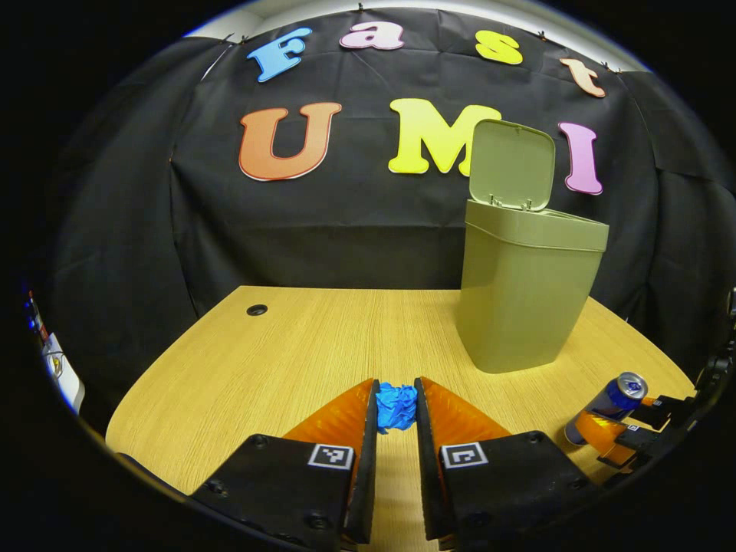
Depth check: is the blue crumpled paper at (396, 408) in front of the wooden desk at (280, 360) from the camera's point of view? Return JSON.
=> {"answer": true}
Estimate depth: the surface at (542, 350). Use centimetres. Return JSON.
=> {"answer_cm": 22.2}
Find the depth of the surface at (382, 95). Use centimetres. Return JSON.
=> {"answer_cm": 47.1}
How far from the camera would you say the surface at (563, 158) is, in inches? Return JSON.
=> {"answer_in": 16.6}
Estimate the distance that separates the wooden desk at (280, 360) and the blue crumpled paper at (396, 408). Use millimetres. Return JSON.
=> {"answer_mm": 229}
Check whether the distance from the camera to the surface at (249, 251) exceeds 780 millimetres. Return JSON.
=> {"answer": false}
